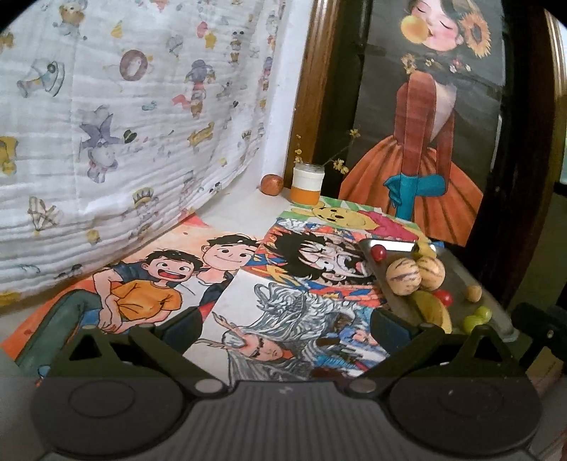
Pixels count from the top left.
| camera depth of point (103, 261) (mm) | 238 |
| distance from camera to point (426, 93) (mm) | 754 |
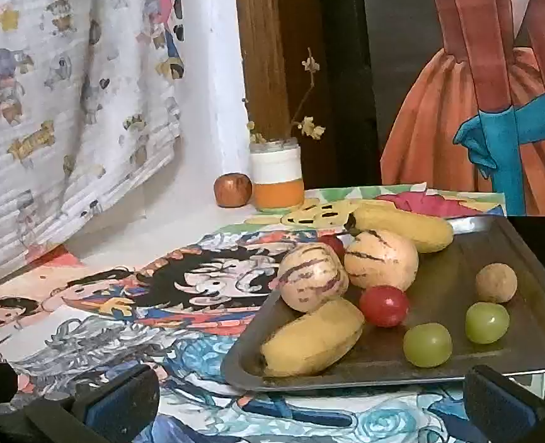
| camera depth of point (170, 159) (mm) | 717 |
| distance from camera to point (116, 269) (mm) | 519 |
